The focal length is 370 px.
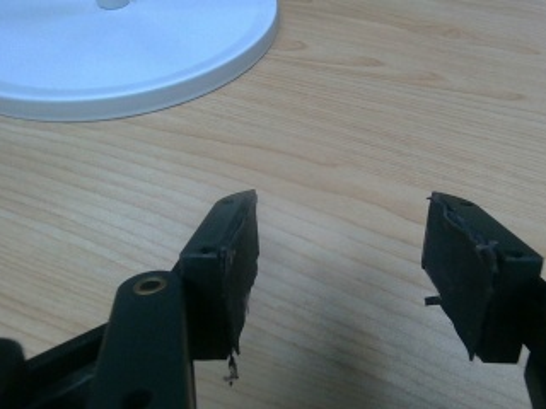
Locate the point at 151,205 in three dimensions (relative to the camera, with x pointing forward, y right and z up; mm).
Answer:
(157, -50, 0)

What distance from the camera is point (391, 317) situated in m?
0.12

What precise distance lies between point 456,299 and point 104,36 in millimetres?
228

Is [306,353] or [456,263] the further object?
[306,353]

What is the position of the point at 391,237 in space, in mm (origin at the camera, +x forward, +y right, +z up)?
(145, 48, -13)

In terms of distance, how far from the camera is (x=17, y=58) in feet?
0.67

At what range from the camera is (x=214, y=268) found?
73 mm

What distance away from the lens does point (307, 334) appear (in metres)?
0.12

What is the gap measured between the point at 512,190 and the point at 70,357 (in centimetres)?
17.4

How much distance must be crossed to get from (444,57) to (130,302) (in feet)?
0.77

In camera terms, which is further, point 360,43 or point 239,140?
point 360,43

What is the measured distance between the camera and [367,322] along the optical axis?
0.407ft

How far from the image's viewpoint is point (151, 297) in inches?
2.66

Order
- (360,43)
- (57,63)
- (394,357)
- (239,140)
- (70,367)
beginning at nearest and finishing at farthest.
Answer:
(70,367)
(394,357)
(239,140)
(57,63)
(360,43)

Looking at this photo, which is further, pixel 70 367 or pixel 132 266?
pixel 132 266

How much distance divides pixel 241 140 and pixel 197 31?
0.09 metres

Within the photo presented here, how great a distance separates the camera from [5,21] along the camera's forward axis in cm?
22.9

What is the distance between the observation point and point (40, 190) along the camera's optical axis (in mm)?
163

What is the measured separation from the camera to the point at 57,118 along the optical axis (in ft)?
0.61

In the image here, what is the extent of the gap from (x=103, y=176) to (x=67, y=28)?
0.386 feet

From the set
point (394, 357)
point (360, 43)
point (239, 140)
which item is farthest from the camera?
point (360, 43)

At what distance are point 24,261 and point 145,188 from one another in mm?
50

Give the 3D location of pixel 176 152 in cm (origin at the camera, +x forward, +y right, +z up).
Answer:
(17.5, -4.4, 2.4)
